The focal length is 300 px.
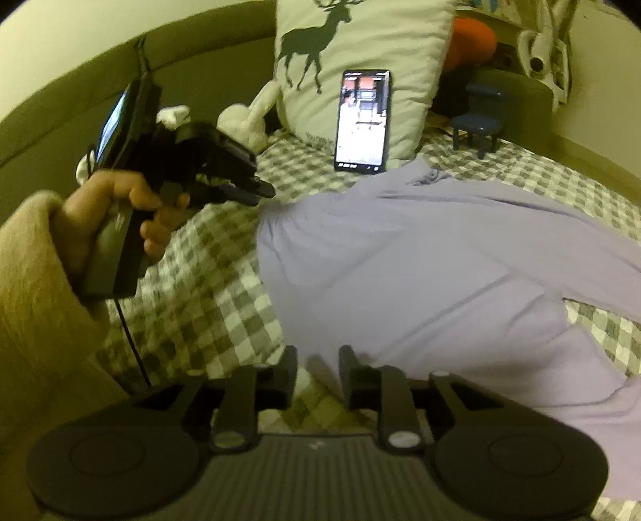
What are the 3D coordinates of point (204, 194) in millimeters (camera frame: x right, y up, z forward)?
(-107, 83, 264)

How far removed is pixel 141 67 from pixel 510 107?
2.485ft

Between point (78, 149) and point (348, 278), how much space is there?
0.656m

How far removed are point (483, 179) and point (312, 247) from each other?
0.819 feet

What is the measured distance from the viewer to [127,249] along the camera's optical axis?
0.168m

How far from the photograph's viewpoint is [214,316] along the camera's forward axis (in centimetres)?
24.0

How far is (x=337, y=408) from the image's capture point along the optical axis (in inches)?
6.31

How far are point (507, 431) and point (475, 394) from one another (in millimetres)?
16

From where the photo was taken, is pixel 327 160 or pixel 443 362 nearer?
pixel 443 362

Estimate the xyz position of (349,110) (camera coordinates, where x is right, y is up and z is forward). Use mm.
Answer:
(45, 231, 357)

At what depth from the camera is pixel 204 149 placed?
0.648ft

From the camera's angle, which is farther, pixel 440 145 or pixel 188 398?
pixel 440 145

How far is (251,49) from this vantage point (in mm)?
555

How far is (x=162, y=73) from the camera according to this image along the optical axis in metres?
0.498

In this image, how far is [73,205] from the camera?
14.3cm

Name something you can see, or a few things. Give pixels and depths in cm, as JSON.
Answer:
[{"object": "bed", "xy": [208, 281], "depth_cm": 27.7}, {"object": "lilac garment", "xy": [440, 281], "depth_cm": 20.1}, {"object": "phone", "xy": [362, 120], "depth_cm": 35.4}, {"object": "cream pillow", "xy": [360, 48], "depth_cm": 32.0}]

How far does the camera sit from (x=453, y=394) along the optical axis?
0.068 m

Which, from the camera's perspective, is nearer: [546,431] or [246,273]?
[546,431]
